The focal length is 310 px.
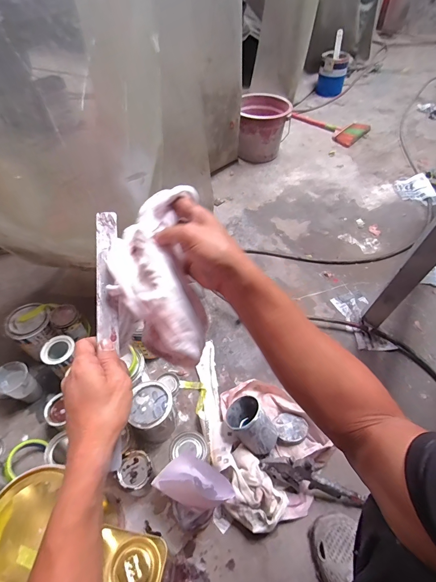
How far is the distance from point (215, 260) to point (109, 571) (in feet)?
1.346

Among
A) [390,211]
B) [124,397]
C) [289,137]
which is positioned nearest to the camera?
[124,397]

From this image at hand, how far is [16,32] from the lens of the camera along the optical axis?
44.1 cm

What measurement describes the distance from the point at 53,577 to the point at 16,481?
13.03 inches

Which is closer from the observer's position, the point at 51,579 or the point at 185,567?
the point at 51,579

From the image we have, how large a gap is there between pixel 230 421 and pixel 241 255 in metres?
0.471

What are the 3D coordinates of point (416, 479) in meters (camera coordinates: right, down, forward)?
(0.158, 0.149, 0.248)

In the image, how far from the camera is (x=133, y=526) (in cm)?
61.8

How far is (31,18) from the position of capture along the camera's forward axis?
1.459ft

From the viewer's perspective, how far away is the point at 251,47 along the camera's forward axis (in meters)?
2.106

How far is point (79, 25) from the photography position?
475mm

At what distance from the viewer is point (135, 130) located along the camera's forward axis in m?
0.560

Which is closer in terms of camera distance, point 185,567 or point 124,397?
point 124,397

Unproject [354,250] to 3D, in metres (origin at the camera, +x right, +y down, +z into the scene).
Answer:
(0.494, -0.144, 1.130)

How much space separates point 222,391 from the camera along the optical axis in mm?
792

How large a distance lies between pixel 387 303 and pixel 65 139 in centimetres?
79.6

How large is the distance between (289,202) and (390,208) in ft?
1.344

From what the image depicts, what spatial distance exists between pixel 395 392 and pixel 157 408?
59.9 cm

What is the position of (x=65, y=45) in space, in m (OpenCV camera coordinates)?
(-0.233, -0.375, 0.478)

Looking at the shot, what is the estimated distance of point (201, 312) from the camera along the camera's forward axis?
1.311 feet

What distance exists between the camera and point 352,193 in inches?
55.44

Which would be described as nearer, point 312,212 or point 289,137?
point 312,212

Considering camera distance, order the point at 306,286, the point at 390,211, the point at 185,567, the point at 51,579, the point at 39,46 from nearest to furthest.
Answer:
the point at 51,579 < the point at 39,46 < the point at 185,567 < the point at 306,286 < the point at 390,211
